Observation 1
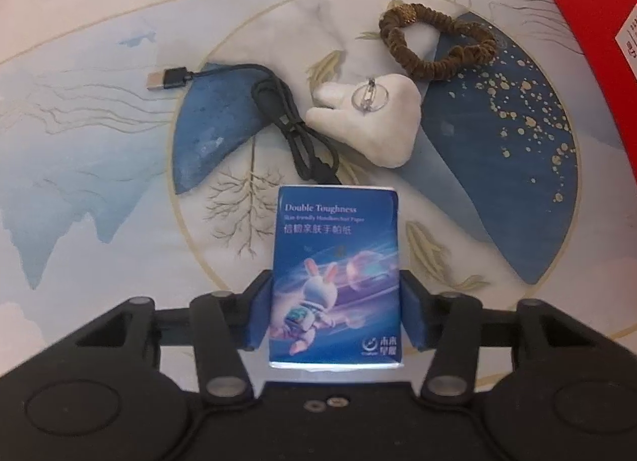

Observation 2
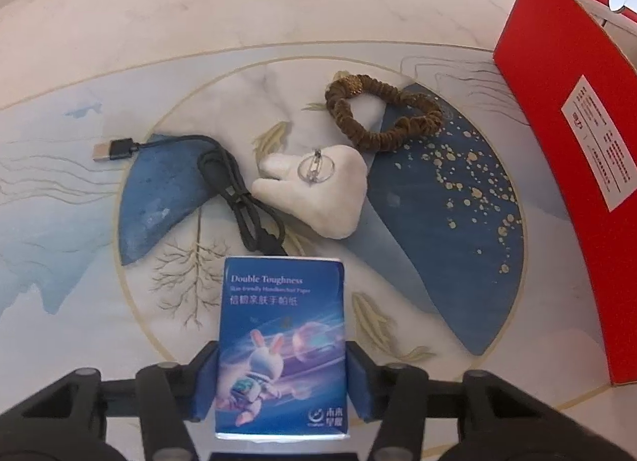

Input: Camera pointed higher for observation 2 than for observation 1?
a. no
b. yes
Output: b. yes
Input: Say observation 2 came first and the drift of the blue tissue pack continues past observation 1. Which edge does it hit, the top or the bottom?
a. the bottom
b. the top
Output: b. the top
